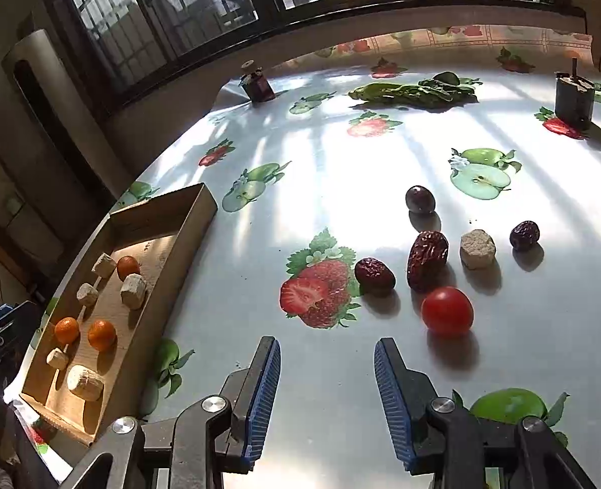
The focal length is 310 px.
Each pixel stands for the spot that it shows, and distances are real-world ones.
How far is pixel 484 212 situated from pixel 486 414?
0.16m

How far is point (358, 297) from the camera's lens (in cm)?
21.6

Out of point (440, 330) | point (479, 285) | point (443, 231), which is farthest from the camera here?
point (443, 231)

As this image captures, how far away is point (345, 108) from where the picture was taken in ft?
1.51

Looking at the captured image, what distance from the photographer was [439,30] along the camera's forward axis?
47.5 cm

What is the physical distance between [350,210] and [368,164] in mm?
76

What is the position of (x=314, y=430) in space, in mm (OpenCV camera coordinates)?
(7, 109, 159)

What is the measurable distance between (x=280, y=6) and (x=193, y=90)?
2.053ft

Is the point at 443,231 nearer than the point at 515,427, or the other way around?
the point at 515,427

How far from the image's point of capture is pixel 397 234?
0.795 ft

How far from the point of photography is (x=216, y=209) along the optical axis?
0.37 meters

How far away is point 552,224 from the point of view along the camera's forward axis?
190 millimetres

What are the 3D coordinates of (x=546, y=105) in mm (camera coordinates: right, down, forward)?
(346, -210, 308)

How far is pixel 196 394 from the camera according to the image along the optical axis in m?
0.20

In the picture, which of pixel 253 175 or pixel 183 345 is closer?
pixel 183 345

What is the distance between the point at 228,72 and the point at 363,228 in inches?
55.72

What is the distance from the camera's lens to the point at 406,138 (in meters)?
0.34

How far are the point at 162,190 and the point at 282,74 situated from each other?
1.377 feet

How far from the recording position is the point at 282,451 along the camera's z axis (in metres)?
0.15

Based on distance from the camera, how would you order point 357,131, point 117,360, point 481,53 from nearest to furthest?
point 117,360 < point 357,131 < point 481,53

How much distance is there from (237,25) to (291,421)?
168.8cm

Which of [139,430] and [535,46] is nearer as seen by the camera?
[139,430]

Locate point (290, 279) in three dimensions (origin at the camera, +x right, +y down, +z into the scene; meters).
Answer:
(-0.008, 0.028, 0.250)
